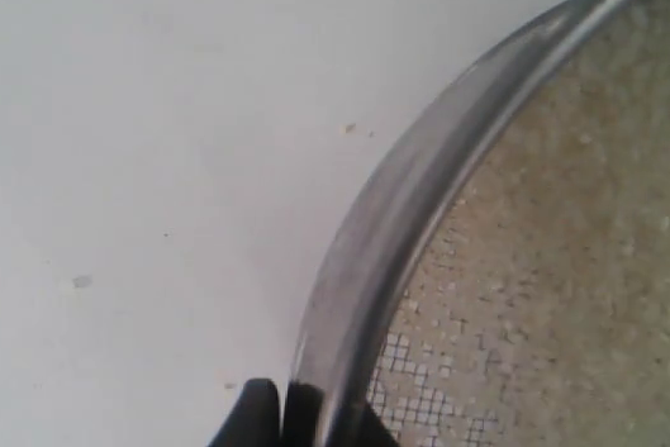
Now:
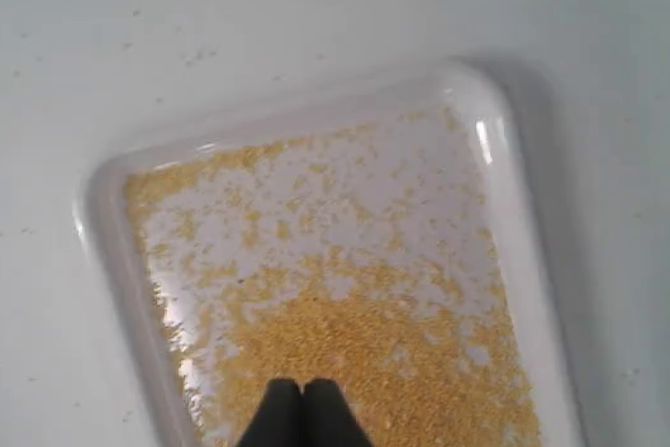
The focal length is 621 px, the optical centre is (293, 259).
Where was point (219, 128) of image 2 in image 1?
out of view
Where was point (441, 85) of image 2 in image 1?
out of view
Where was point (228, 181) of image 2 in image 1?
out of view
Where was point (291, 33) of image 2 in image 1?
out of view
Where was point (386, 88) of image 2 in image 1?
out of view
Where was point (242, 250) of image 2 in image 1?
out of view
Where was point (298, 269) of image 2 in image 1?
out of view
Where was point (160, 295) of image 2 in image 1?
out of view
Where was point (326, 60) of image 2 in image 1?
out of view
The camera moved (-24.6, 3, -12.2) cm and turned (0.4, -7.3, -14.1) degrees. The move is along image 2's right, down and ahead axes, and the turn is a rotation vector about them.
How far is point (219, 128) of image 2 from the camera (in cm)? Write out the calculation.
In image 1: out of view, so can't triangulate
Depth ≈ 27.7 cm
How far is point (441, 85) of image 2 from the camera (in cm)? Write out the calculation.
In image 1: out of view, so can't triangulate
Depth ≈ 27.3 cm
